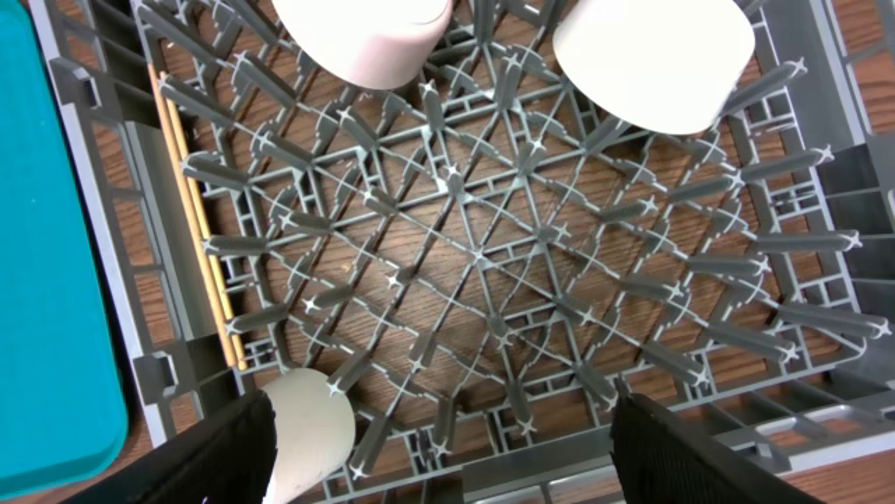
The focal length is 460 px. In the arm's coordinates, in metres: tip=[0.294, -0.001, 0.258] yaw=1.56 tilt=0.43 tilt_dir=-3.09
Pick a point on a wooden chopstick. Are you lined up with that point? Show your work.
Wooden chopstick: at (216, 296)
Spot straight below the gripper: (453, 294)
Gap right in the picture ≈ -0.180 m
Gap up in the picture ≈ -0.003 m
Picture right, in the arm's axes = (cos(yaw), sin(yaw)) = (cos(1.56), sin(1.56)) = (0.011, 1.000)
Picture up, in the arm's axes = (-sin(yaw), cos(yaw)) = (-1.000, 0.011)
Move = gap right * picture right + gap up * picture up = -0.180 * (0.011, 1.000) + (-0.003) * (-1.000, 0.011) = (0.001, -0.180) m
New position = tip + move = (0.294, -0.001) + (0.001, -0.180) = (0.295, -0.181) m
Distance to move = sqrt(0.001^2 + (-0.180)^2) = 0.180 m
Lined up (within 0.02 m)? 0.180 >= 0.02, so no
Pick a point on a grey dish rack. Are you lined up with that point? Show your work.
Grey dish rack: at (815, 394)
Spot straight below the gripper: (453, 294)
Gap right in the picture ≈ 0.253 m
Gap up in the picture ≈ -0.063 m
Picture right, in the arm's axes = (cos(yaw), sin(yaw)) = (cos(1.56), sin(1.56)) = (0.011, 1.000)
Picture up, in the arm's axes = (-sin(yaw), cos(yaw)) = (-1.000, 0.011)
Move = gap right * picture right + gap up * picture up = 0.253 * (0.011, 1.000) + (-0.063) * (-1.000, 0.011) = (0.066, 0.252) m
New position = tip + move = (0.294, -0.001) + (0.066, 0.252) = (0.360, 0.251) m
Distance to move = sqrt(0.066^2 + 0.252^2) = 0.260 m
Lined up (within 0.02 m)? 0.260 >= 0.02, so no
